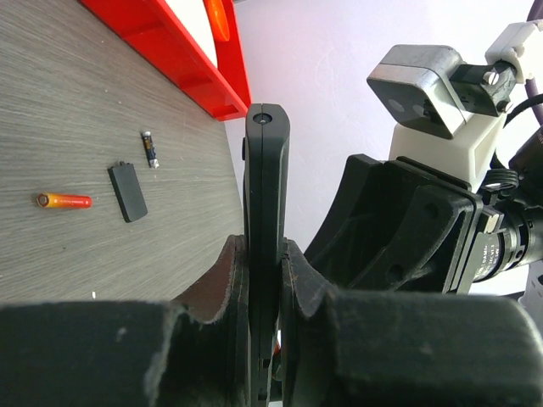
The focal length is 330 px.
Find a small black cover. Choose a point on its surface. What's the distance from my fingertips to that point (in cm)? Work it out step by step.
Where the fingertips would meet: at (264, 246), depth ≈ 14.9 cm
Small black cover: at (123, 175), depth ≈ 32.8 cm
Ahead = object depth - fingertip depth = 32.8 - 14.9 = 17.9 cm
Right of the fingertips ≈ -14.4 cm
Down from the fingertips ≈ -4.7 cm
Distance = √(ahead² + right² + down²) = √(17.9² + (-14.4)² + (-4.7)²) = 23.4 cm
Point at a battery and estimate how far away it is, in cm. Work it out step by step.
Position in the image: (47, 199)
Edge pixels: (36, 199), (92, 201)
Span in the image = √((92 - 36)² + (201 - 199)²) = 56 px
Physical span ≈ 4.1 cm
Distance from the camera = focal length × physical span / span in the image = 330 × 4.1 / 56 = 24.2 cm
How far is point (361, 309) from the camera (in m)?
0.034
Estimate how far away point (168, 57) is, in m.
0.425
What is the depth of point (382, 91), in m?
0.170
